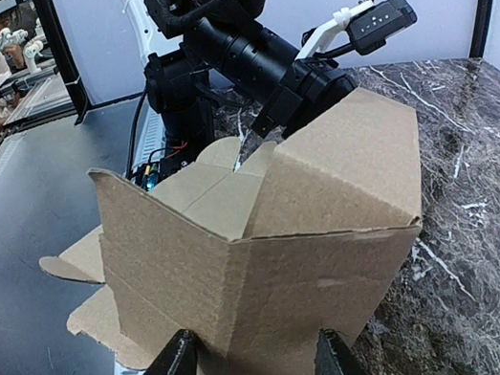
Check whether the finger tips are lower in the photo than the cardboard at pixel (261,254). yes
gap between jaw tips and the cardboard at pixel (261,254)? 1.4 inches
